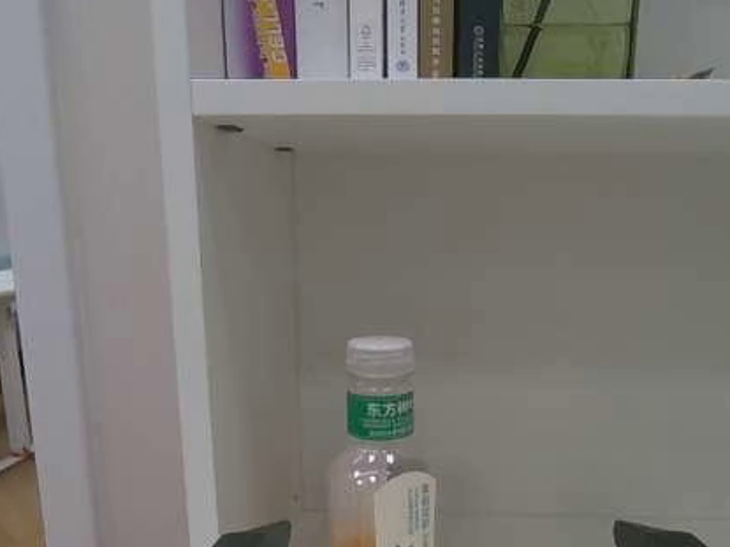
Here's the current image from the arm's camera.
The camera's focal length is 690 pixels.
Input: Planning a pinch grasp on the green label: how wide is it (millimeters)?
Output: about 27 millimetres
Input: Compute the depth of the small bottle at column 382, row 488 in camera coordinates. (in millimeters)
Output: about 403 millimetres
Input: Sanity check: how long is the green label really (millimeters)?
Output: about 39 millimetres
